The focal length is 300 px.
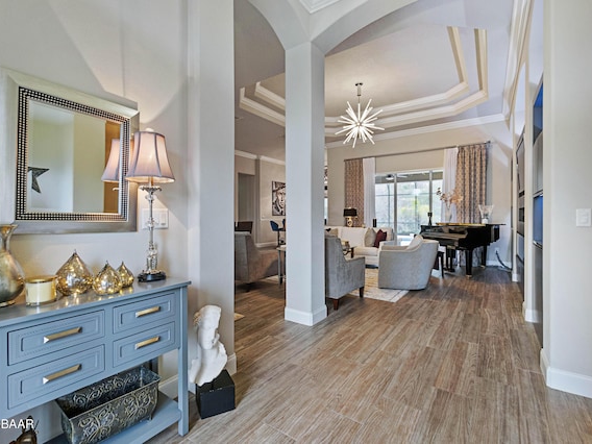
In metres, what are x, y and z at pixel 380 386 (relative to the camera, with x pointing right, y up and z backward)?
(0.58, -1.14, -2.08)

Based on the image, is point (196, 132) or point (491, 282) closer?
point (196, 132)

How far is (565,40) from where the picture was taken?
6.68ft

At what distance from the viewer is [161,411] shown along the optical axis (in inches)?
62.4

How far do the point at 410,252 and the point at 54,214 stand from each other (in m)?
4.33

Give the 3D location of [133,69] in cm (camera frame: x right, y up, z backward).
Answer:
(-96, 90, -171)

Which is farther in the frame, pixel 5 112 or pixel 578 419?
pixel 578 419

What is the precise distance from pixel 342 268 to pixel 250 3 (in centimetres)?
298

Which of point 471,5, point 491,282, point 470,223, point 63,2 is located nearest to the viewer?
point 63,2

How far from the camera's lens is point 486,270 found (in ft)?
20.3

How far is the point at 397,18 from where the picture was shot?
3.25 metres

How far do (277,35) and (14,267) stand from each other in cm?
321

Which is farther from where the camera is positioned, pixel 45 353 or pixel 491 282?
pixel 491 282

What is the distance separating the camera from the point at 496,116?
654cm

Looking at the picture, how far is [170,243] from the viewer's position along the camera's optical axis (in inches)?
73.7

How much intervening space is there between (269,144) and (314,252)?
6.02m

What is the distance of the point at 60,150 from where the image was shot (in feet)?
4.67

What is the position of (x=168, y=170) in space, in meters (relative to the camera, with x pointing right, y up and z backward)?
(-0.71, 0.29, -1.62)

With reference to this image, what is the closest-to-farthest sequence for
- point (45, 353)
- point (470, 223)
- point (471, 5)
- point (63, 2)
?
point (45, 353), point (63, 2), point (471, 5), point (470, 223)

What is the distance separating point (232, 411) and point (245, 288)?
3.00 m

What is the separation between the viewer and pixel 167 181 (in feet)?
5.45

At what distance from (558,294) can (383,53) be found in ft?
12.7

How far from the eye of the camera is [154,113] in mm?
1809
